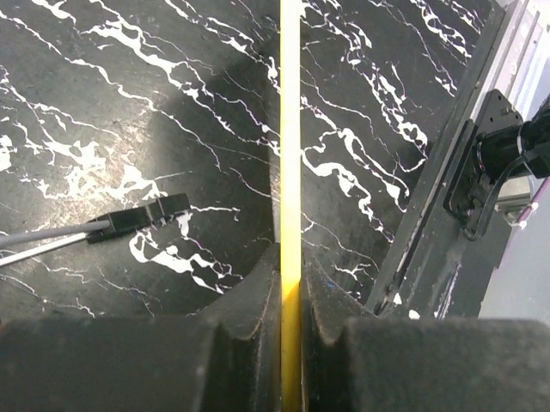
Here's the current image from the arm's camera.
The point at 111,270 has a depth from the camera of 27.6 centimeters.
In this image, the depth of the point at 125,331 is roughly 3.3 centimeters.
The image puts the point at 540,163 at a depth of 36.9 centimeters.
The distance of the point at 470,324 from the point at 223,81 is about 32.7 centimeters.
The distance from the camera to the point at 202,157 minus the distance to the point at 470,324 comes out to 28.2 centimeters.
